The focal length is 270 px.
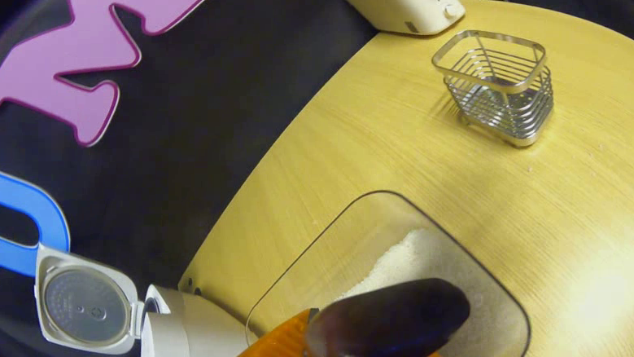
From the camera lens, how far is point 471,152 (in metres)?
0.267

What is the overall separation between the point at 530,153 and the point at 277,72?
16.86 inches

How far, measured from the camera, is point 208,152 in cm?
46.4

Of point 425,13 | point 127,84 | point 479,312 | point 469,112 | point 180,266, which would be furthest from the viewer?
point 180,266

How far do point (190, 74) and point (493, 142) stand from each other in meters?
0.436

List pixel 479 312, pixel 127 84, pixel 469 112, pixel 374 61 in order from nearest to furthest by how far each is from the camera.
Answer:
pixel 479 312 < pixel 469 112 < pixel 127 84 < pixel 374 61

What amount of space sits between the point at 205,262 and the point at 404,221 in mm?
471

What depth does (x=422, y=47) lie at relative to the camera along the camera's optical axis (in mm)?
404

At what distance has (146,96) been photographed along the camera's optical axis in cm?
32.3

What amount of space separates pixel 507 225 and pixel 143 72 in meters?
0.508

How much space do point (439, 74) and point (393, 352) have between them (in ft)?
1.377

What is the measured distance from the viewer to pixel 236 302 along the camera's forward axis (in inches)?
16.34

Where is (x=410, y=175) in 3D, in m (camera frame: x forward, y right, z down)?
(0.313, 0.117, -0.005)

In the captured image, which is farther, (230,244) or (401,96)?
(230,244)

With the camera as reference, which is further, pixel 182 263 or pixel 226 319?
pixel 182 263

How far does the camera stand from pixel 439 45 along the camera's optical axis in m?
0.379

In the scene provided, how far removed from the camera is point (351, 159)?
1.299 ft

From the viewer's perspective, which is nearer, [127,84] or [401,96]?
[127,84]

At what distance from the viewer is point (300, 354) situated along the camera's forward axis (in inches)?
3.39

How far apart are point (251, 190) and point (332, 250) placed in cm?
27.2

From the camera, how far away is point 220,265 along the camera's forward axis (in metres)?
0.502

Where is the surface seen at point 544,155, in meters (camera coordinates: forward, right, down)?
(0.198, 0.238, -0.036)

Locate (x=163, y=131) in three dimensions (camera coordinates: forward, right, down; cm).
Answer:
(37.7, -25.5, -9.4)
